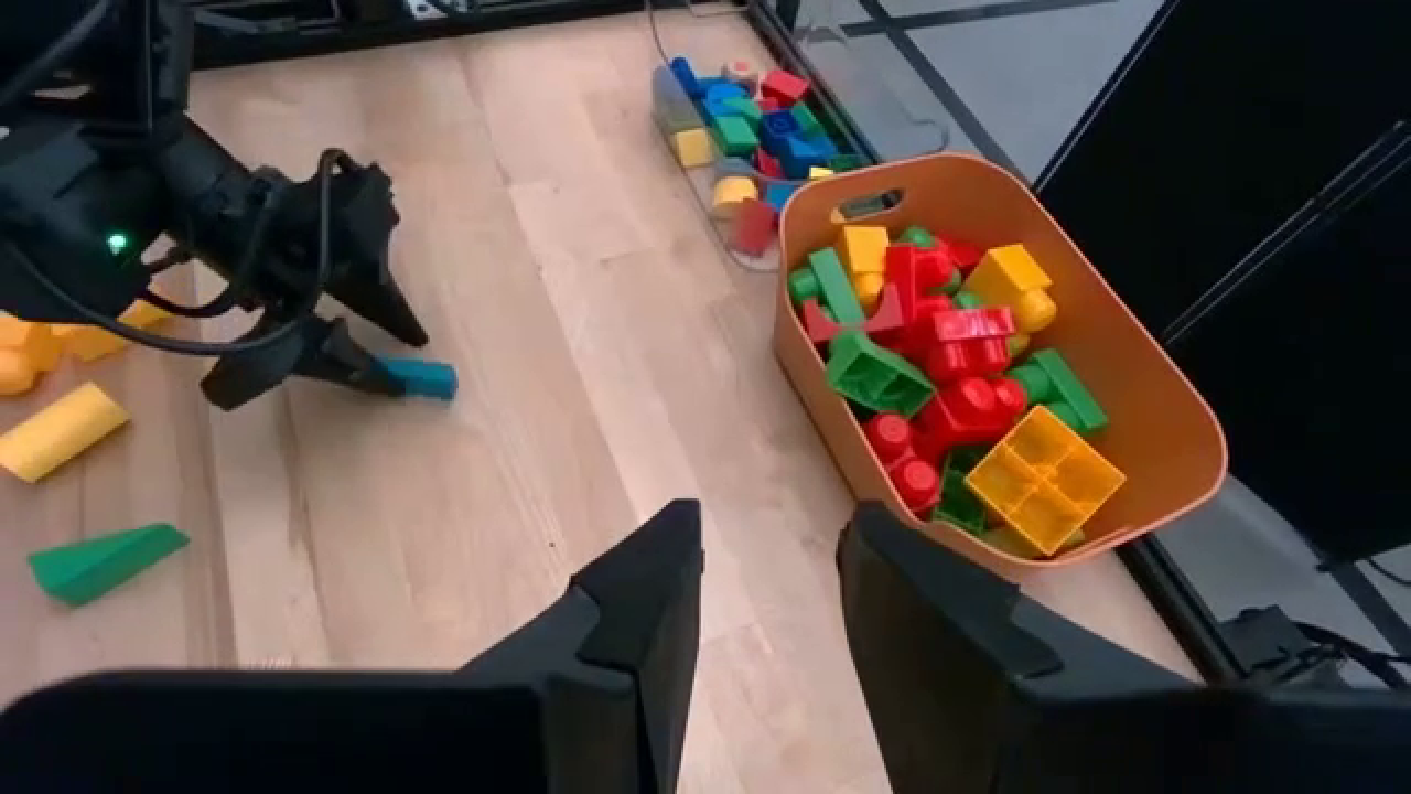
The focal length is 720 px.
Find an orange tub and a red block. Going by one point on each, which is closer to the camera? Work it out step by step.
Orange tub: pixel (962, 199), depth ≈ 51.9 cm
Red block: pixel (785, 87), depth ≈ 65.9 cm
Compare the depths: 51.9 < 65.9
Closer: orange tub
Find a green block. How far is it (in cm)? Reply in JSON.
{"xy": [80, 570], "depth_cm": 37.6}
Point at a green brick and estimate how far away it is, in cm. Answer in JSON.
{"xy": [737, 140], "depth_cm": 60.2}
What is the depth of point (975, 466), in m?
0.452
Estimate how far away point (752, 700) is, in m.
0.414
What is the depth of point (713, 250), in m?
0.585
